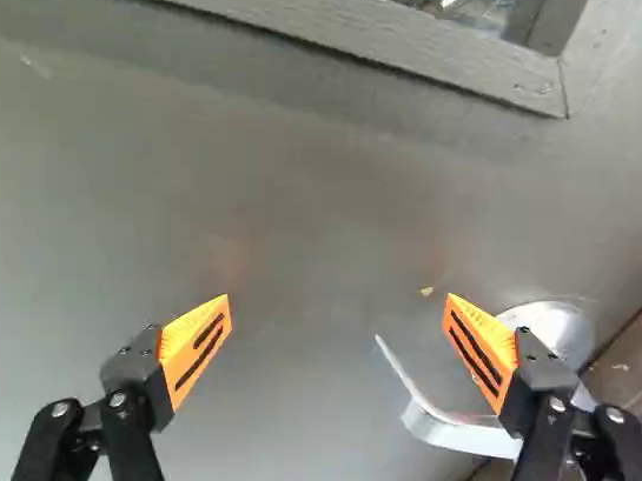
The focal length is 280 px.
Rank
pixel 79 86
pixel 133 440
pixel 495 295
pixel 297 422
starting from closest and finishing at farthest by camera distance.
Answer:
1. pixel 133 440
2. pixel 79 86
3. pixel 495 295
4. pixel 297 422

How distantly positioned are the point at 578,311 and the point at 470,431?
0.394 feet

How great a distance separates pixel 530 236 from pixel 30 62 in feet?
0.863

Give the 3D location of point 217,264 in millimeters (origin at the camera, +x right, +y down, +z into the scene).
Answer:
(-62, 14, 172)

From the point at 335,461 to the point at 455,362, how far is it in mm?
176

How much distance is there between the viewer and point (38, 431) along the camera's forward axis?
0.315 feet

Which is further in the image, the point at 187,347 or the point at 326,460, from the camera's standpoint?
the point at 326,460

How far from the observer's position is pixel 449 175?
0.142 meters

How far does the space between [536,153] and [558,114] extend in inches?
0.85

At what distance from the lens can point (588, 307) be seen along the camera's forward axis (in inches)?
7.10

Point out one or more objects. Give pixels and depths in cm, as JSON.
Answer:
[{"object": "handle", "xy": [450, 429], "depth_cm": 13.6}]

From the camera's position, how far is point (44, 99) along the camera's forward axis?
0.131 m

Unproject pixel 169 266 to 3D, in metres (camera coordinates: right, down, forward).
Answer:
(-0.092, 0.016, 0.174)

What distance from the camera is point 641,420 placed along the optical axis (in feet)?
0.560

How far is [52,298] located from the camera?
0.191 m

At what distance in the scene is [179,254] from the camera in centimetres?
16.9

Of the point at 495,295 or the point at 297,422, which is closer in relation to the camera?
the point at 495,295

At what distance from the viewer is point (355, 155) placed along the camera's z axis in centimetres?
13.9
